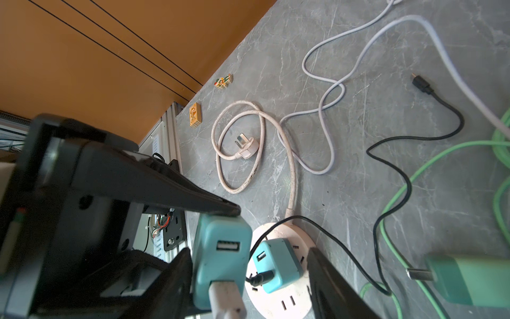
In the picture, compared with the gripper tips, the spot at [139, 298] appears lower.
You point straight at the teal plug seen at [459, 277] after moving 0.148 metres to the right and 0.040 metres down.
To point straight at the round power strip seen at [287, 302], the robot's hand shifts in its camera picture down.
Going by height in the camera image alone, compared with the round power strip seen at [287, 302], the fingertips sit higher.
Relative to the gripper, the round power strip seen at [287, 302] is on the right.
